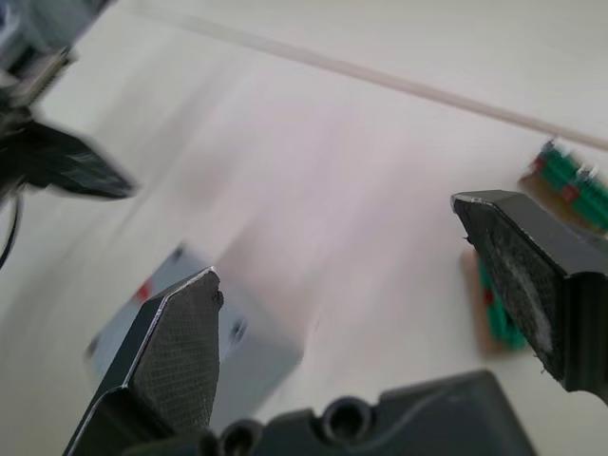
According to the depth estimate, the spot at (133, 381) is 2.5 inches from the camera.
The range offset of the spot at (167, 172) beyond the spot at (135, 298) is 4.5 inches.
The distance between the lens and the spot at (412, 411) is 1.9 inches.
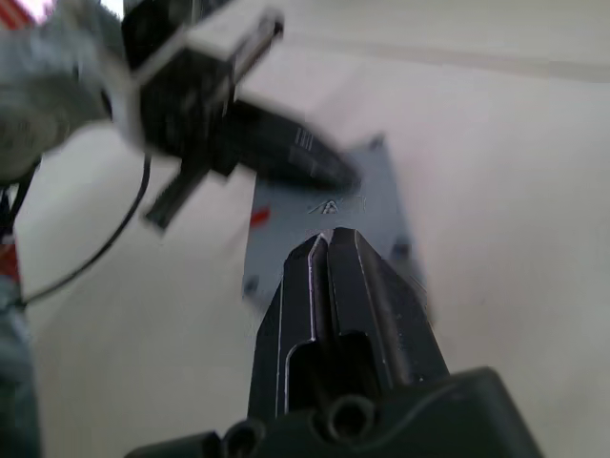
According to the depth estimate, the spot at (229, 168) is 7.4 inches from the camera.
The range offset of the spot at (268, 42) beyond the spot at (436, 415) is 5.1 inches.
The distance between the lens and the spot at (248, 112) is 6.8 inches.
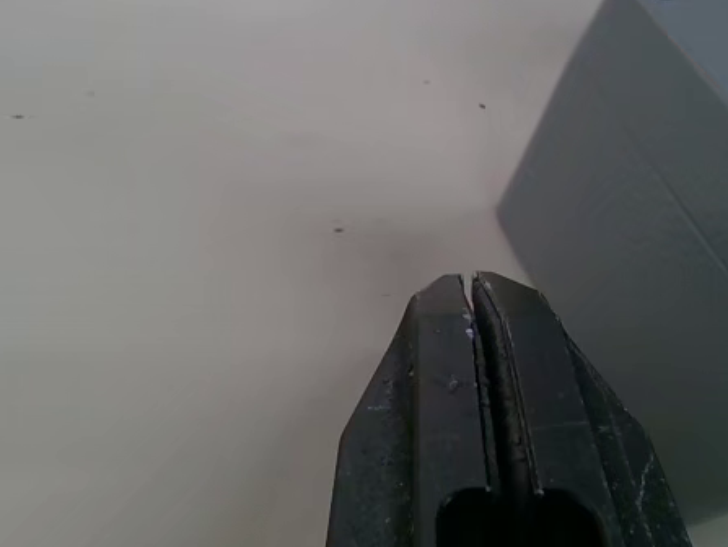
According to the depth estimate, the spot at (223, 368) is 4.3 inches from the camera.
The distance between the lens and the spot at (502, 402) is 2.6 inches.
